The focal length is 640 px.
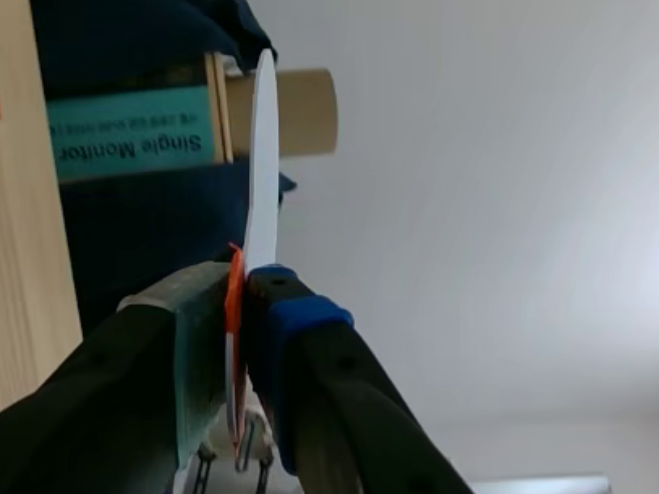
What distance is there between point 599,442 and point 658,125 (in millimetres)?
1539

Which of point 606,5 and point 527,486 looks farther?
point 527,486

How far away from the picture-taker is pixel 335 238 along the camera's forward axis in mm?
1439

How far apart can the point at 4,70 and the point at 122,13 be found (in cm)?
12.2

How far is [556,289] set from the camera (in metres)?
1.61

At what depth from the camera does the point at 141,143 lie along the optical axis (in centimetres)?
52.5

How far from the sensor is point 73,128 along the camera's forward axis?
1.692ft

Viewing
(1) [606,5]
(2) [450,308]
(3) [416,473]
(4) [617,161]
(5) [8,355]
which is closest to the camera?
(3) [416,473]

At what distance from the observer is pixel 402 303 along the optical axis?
1672mm

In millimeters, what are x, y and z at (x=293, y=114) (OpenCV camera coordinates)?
(-32, -116, 561)

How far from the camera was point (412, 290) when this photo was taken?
1618mm

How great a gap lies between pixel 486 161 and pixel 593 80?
0.780ft

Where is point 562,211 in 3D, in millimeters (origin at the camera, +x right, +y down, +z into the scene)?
(491, -74, 1363)

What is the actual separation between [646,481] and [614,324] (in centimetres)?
85.7

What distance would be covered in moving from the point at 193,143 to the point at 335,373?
0.47 meters

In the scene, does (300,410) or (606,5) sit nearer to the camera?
(300,410)

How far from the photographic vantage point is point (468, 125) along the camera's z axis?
1.17m

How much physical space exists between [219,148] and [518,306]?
131.2cm

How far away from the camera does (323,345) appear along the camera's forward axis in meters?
0.09

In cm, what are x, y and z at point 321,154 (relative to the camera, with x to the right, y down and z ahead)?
(-0.8, -8.5, 59.2)

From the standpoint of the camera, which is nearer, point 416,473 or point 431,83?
point 416,473

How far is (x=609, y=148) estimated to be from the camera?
1.21 meters

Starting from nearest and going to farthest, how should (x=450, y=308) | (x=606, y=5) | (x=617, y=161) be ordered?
1. (x=606, y=5)
2. (x=617, y=161)
3. (x=450, y=308)
